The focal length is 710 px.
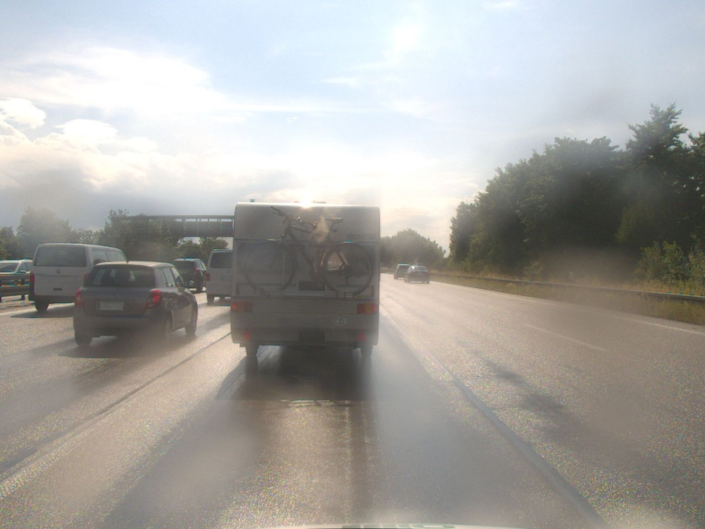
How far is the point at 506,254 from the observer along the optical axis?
58515mm

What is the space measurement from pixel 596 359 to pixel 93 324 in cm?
849

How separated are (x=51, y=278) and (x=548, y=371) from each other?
603 inches

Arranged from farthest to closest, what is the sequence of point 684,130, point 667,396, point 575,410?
point 684,130, point 667,396, point 575,410

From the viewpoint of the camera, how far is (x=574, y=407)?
7.75 m

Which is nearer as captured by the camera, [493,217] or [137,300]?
[137,300]

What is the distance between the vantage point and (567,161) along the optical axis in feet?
140

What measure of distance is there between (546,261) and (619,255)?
11587 mm

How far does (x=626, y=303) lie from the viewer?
26.0 m

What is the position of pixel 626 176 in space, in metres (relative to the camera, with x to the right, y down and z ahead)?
(15.69, -4.80, 40.48)

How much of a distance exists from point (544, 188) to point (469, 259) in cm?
2988

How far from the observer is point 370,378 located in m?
9.96

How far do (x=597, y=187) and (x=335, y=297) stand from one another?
34253 millimetres

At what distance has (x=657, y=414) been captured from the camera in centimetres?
748

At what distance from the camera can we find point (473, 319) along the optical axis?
20.6 metres

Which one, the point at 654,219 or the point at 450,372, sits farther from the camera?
the point at 654,219

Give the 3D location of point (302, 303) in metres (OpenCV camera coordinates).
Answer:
(-0.70, 0.52, 9.96)

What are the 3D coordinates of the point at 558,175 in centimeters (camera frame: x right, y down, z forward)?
(1192, -491, 4112)

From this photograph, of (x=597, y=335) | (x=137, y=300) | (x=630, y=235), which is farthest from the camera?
(x=630, y=235)

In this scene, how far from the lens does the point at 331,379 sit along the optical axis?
9.57 metres

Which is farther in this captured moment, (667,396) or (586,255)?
(586,255)

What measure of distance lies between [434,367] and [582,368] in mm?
2240

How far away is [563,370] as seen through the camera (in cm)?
1058
